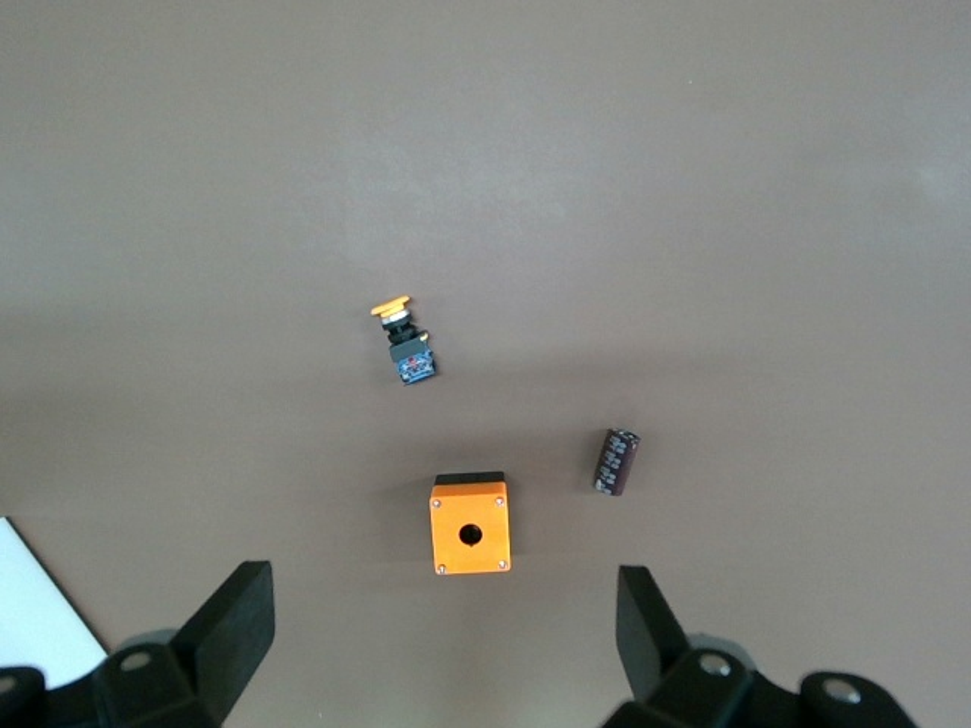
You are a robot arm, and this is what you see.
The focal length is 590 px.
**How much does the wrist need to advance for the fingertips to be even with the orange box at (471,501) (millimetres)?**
Estimated 372 mm.

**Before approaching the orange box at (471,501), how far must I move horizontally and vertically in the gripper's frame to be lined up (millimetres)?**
You'd move 3 mm left and 109 mm down.

